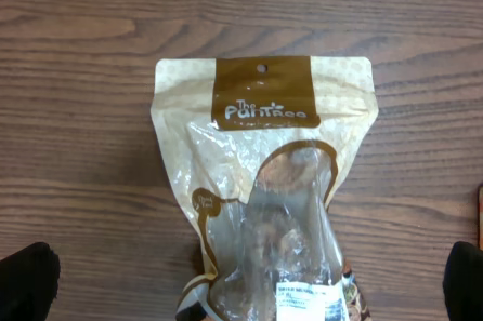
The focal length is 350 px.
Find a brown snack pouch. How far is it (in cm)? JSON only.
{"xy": [262, 118], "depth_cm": 22.7}
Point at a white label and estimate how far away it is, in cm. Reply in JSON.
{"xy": [311, 305], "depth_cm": 22.9}
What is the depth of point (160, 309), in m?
0.26
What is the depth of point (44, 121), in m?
0.26
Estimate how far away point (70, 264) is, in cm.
26.0
